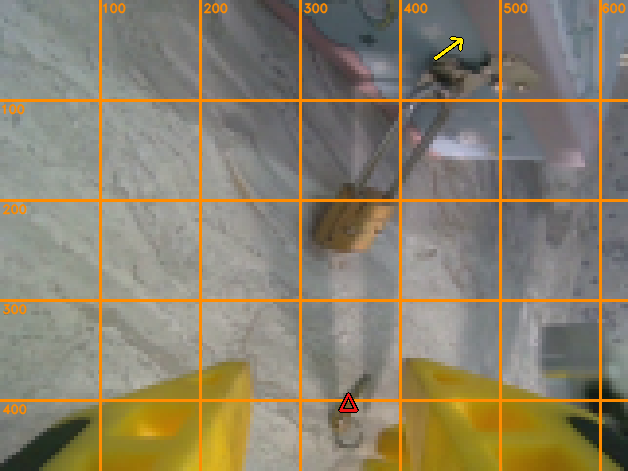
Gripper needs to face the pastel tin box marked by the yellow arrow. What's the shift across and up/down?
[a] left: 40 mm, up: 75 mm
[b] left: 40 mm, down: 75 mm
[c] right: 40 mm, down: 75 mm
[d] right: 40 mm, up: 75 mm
[d] right: 40 mm, up: 75 mm
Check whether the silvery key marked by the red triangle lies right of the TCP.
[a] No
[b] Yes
[b] Yes
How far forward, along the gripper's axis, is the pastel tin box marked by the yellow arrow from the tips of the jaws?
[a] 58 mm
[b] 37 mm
[a] 58 mm
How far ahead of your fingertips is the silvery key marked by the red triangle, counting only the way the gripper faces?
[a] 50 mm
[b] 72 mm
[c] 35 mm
[b] 72 mm
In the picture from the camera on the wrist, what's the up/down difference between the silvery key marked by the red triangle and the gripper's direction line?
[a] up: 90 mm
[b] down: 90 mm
[b] down: 90 mm
